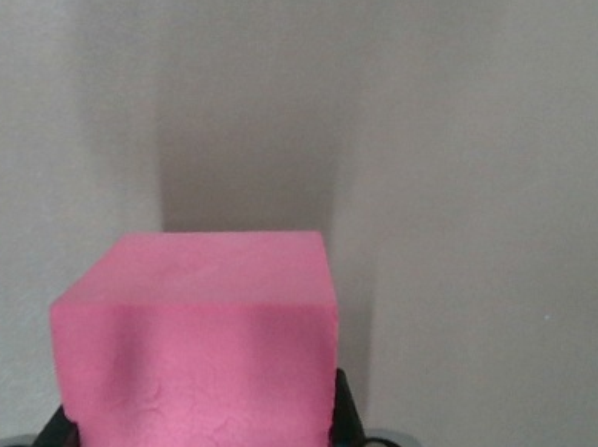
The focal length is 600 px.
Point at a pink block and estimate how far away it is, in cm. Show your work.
Location: (194, 340)
Edge pixels: (60, 389), (332, 389)
Apparent size = 332 − 60 = 272 px
Real size ≈ 5.6 cm
Depth = focal length × real size ÷ apparent size = 600 × 5.6 ÷ 272 = 12.4 cm
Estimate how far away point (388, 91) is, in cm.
21.9
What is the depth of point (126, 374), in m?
0.120
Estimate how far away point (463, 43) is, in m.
0.218
